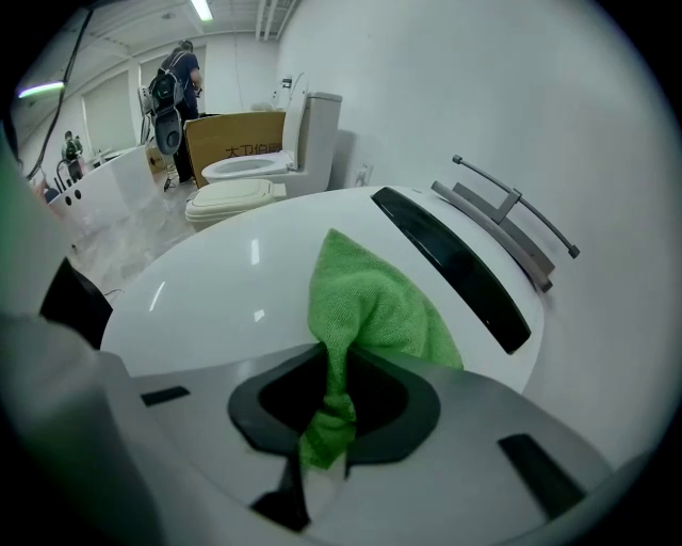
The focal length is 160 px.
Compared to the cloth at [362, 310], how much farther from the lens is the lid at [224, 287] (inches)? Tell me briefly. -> About 1.6 inches further away.
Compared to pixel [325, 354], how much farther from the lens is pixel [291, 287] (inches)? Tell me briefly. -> About 2.2 inches further away.
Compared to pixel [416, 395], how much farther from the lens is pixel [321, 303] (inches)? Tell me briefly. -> About 2.4 inches further away.
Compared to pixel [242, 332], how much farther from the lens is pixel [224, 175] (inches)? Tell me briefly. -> About 15.4 inches further away.
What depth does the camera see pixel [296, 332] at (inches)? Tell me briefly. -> 4.9 inches, roughly.
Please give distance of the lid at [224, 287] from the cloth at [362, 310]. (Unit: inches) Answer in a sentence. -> The distance is about 5.6 inches.
